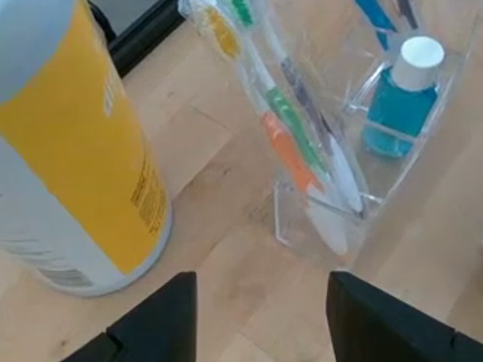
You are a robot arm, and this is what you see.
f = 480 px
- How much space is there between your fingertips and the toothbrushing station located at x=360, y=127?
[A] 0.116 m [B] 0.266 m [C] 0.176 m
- [B] 0.266 m
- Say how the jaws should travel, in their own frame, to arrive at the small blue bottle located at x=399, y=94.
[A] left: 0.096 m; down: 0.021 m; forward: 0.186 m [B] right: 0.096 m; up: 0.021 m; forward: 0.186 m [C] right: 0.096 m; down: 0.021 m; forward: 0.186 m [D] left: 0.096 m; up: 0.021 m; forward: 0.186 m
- [B] right: 0.096 m; up: 0.021 m; forward: 0.186 m
